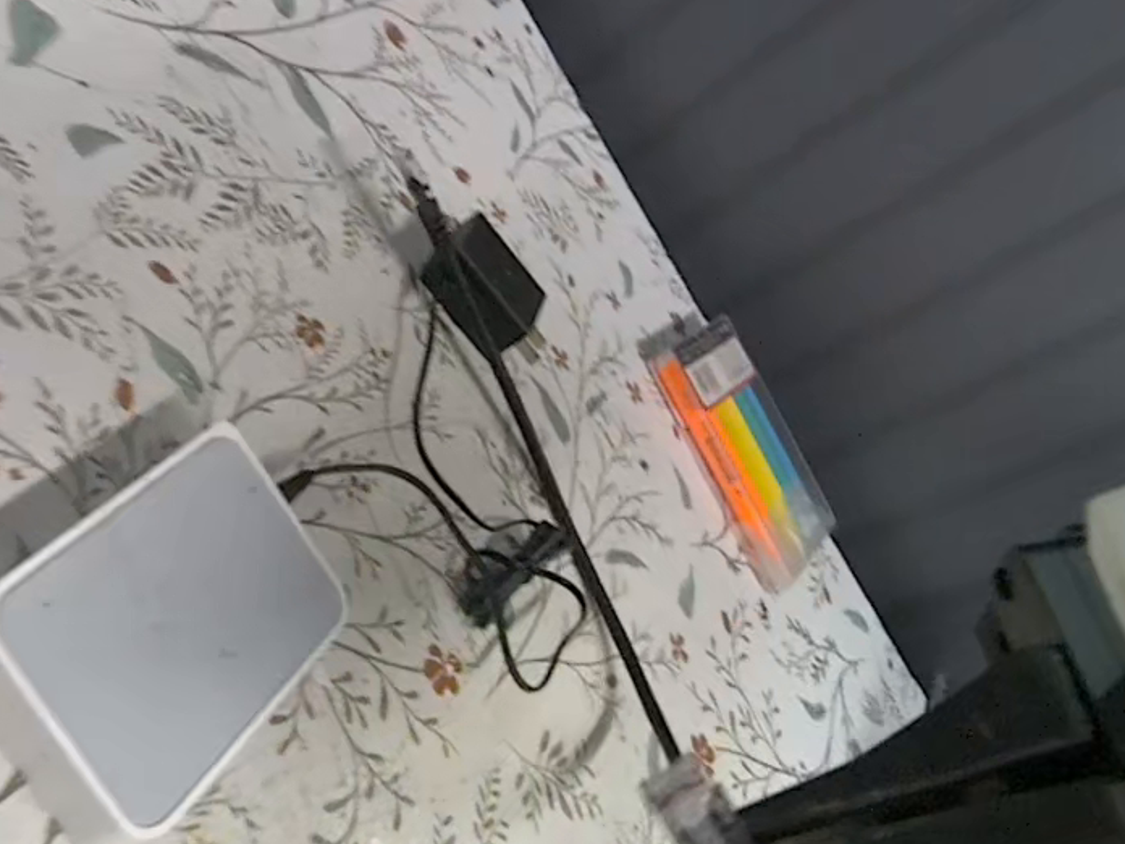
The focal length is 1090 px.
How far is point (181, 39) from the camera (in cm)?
42.0
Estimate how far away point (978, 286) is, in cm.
64.0
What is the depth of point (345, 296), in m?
0.432
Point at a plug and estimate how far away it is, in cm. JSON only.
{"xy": [691, 807], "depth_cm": 20.8}
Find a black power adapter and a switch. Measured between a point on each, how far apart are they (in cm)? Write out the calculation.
Black power adapter: at (485, 285), depth ≈ 45.9 cm
Switch: at (146, 629), depth ≈ 28.1 cm
Difference in the image plane ≈ 14.5 cm
Depth difference = 45.9 - 28.1 = 17.8 cm
Distance = sqrt(difference in the image plane^2 + depth difference^2) = sqrt(14.5^2 + 17.8^2) = 23.0 cm
